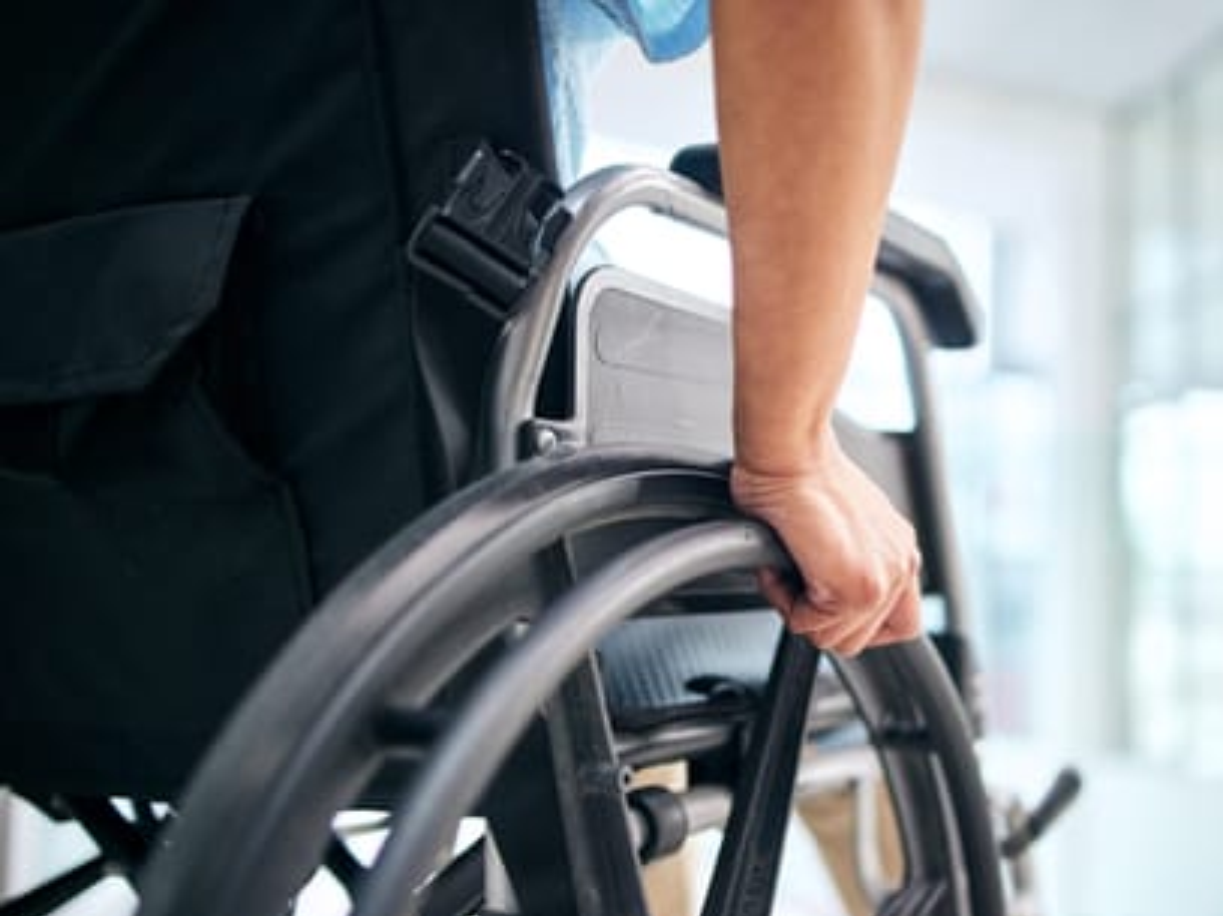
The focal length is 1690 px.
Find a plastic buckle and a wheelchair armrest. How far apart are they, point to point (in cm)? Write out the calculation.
Plastic buckle: at (491, 229), depth ≈ 69.0 cm
Wheelchair armrest: at (893, 259), depth ≈ 104.2 cm
Offset across the image ≈ 19.1 cm
Depth offset = 104.2 - 69.0 = 35.2 cm
Straight-line distance = √(offset across the image² + depth offset²) = √(19.1² + 35.2²) = 40.0 cm
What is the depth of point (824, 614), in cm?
73.5
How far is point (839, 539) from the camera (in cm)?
72.1
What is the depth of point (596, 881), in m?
0.666
